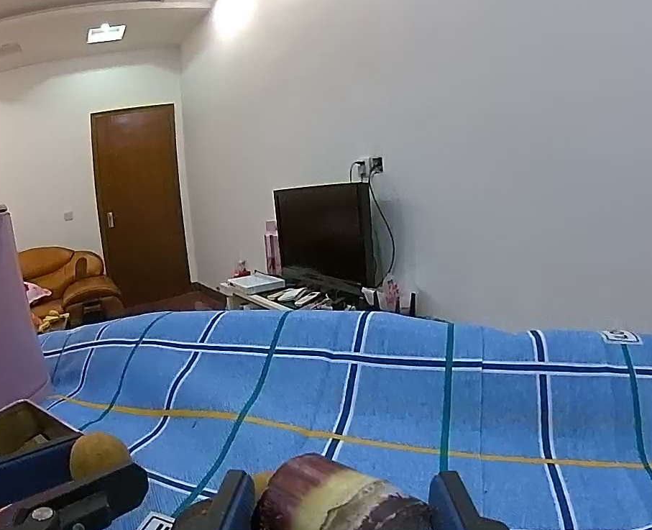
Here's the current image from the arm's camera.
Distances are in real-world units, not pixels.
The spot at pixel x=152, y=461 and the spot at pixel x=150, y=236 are 14.1 feet apart.
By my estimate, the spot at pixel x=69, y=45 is 11.1 feet from the camera.
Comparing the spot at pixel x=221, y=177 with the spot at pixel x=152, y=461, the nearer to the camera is the spot at pixel x=152, y=461.
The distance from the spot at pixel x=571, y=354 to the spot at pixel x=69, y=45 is 15.3 feet.
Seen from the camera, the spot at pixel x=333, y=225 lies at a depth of 6.5 feet.
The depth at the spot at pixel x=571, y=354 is 1.0 feet.
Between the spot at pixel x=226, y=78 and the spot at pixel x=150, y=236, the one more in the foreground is the spot at pixel x=226, y=78.
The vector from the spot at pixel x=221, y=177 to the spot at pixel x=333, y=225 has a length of 5.8 feet.
